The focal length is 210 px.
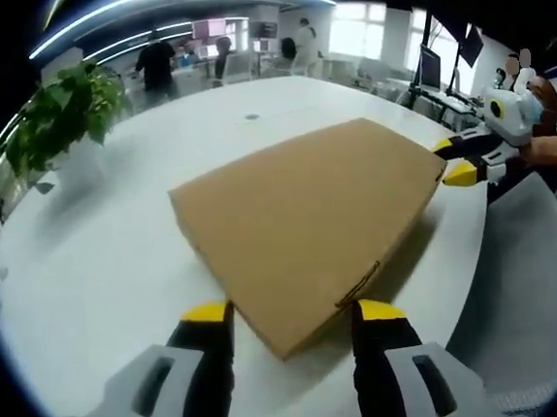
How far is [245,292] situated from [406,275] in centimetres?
19.3

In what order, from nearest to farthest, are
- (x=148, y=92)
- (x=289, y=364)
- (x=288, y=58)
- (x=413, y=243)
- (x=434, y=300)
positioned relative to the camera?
(x=289, y=364) → (x=434, y=300) → (x=413, y=243) → (x=148, y=92) → (x=288, y=58)

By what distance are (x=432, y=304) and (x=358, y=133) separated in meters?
0.223

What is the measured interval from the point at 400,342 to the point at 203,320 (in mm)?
91

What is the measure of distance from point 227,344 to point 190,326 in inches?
0.80

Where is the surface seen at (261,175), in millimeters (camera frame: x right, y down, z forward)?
(-14, -26, 161)

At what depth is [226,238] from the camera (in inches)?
4.77

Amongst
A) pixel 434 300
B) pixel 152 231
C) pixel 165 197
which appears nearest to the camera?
pixel 434 300

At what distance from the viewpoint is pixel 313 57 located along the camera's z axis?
3.002 m

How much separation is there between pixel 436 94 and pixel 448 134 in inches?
12.96

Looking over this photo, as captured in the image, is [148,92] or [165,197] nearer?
[165,197]

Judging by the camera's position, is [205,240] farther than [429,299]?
No

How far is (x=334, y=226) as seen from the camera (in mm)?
126

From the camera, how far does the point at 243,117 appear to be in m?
0.530

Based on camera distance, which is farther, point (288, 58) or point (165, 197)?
point (288, 58)

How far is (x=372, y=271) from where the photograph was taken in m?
0.104

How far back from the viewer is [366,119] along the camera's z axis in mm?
264

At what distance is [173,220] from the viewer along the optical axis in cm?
26.4

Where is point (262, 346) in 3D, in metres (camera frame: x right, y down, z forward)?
(-0.017, 0.124, 0.154)

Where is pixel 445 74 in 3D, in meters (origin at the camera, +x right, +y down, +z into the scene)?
(3.320, -2.803, 2.414)

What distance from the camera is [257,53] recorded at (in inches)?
117.98

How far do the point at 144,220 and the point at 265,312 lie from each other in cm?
26.6

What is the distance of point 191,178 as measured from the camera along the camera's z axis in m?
0.331
